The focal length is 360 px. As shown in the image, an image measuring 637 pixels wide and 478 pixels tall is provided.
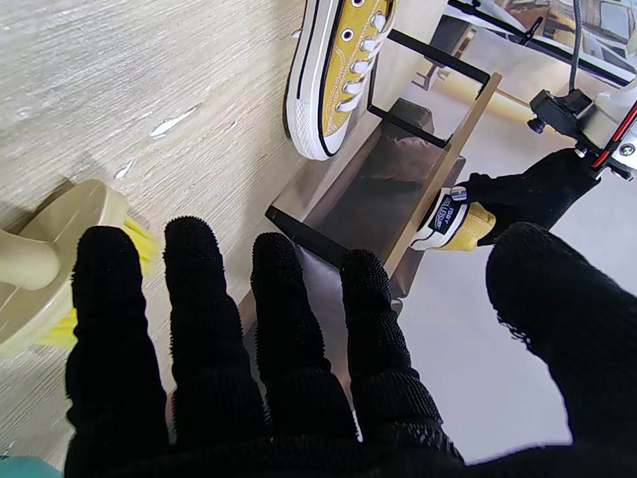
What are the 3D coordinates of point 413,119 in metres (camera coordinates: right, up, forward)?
(0.230, 0.293, 0.903)

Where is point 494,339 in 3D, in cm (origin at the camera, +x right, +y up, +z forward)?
(27.4, -15.7, 59.1)

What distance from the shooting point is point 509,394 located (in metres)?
0.546

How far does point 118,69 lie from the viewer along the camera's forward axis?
0.491 ft

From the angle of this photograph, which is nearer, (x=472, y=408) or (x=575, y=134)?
(x=575, y=134)

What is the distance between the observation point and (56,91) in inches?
5.08

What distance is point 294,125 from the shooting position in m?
0.331

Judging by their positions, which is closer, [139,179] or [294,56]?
[139,179]

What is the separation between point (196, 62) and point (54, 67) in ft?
0.277

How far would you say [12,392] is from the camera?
0.621 ft

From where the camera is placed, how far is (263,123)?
313 mm

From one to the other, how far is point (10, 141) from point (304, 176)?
41.9cm

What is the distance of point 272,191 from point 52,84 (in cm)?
30.9

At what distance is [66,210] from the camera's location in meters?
0.147

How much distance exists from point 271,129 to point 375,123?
0.505 metres

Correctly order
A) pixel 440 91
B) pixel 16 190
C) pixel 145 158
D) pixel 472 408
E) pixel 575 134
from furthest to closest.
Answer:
pixel 440 91 → pixel 472 408 → pixel 575 134 → pixel 145 158 → pixel 16 190

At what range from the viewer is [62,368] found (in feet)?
0.725
